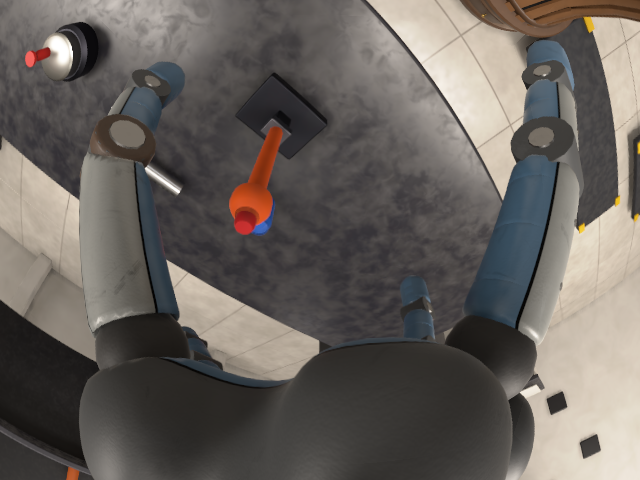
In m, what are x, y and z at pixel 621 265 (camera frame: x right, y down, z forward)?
(3.879, 0.328, 2.203)

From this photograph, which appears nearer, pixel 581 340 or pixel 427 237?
pixel 427 237

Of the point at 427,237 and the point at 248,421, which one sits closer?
the point at 248,421

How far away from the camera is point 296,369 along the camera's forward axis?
3557mm

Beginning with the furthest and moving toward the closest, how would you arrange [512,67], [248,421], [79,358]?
[79,358] → [512,67] → [248,421]

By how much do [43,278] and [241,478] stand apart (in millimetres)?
3596

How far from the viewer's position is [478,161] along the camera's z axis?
20.71 inches

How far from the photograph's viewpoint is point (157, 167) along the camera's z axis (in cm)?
51.8

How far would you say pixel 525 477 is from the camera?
211.0cm

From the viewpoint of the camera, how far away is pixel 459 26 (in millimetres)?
971

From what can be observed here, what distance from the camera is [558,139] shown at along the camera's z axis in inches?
2.22

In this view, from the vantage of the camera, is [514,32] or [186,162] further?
[514,32]

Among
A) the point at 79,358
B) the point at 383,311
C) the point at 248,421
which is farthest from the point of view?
the point at 79,358

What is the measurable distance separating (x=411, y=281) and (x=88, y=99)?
67.5 cm

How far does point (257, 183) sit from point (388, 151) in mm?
329

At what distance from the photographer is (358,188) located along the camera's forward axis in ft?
1.91

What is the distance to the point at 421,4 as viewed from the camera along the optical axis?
92.2 cm

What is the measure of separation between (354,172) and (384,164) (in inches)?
2.45

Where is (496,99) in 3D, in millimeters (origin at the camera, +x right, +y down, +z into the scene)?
(946, -753, 1205)

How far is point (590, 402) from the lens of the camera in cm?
206.0

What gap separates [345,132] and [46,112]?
2.316ft

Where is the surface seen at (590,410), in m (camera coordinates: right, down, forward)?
(3.455, 2.178, 1.999)

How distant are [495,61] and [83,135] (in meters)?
1.69
